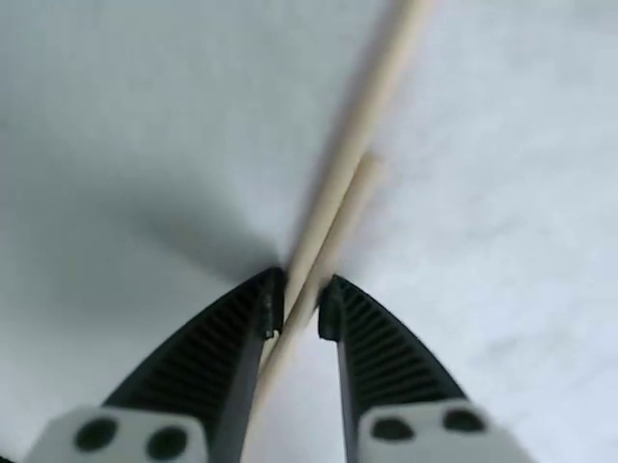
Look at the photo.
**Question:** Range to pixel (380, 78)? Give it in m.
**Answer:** About 0.107 m.

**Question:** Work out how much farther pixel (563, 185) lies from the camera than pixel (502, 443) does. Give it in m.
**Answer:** About 0.044 m.

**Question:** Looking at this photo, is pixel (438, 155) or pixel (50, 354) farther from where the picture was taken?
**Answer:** Pixel (50, 354).

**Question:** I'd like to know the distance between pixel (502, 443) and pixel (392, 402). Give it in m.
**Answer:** About 0.019 m.

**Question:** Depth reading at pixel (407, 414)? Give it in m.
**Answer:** About 0.078 m.

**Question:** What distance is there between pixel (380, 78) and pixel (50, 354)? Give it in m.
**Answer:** About 0.147 m.

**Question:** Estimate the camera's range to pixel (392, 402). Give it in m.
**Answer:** About 0.084 m.

